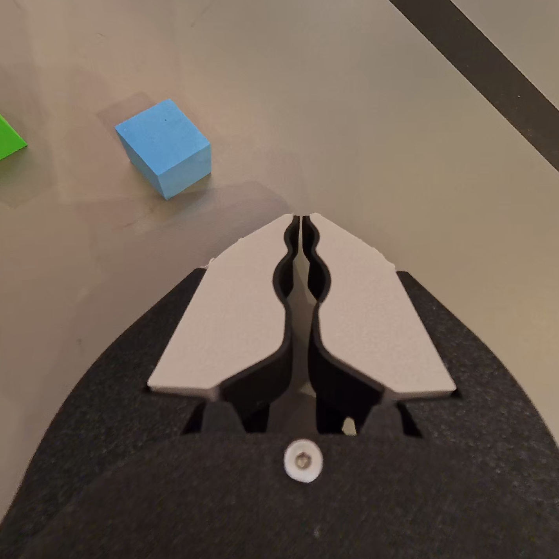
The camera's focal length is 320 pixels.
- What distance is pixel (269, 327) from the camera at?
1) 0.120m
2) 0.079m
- 2) 0.079m
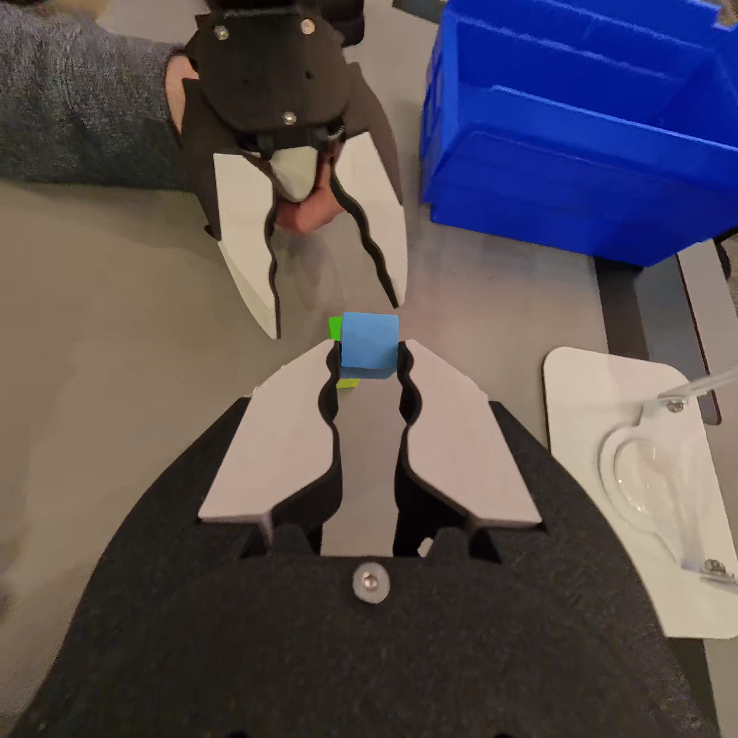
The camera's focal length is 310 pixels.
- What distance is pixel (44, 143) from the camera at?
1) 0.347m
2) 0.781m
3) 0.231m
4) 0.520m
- 3) 0.231m
